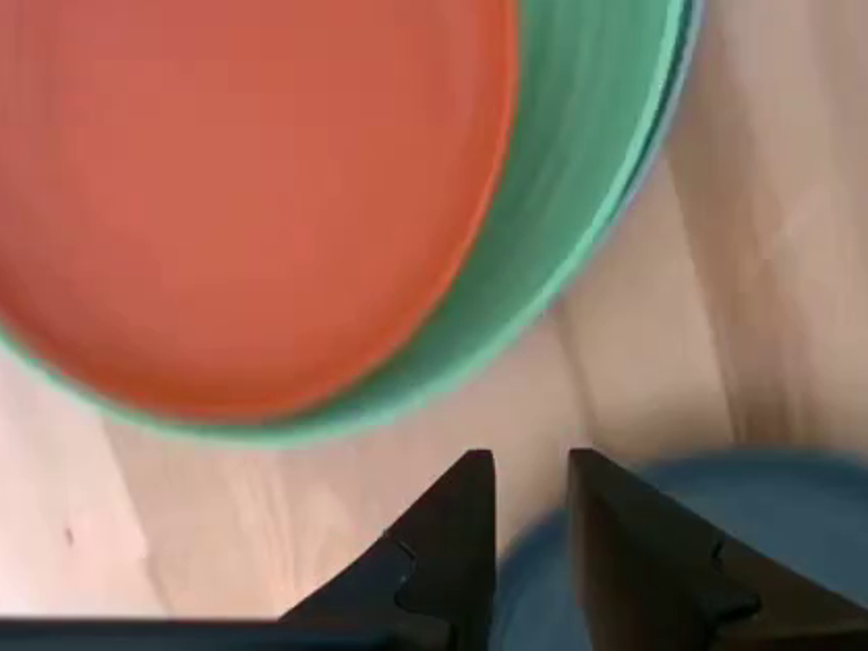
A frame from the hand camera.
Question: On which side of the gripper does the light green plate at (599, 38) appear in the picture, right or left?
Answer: right

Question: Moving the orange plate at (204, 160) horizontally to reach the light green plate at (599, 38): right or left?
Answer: right

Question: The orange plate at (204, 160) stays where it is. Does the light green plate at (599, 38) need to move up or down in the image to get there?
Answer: down

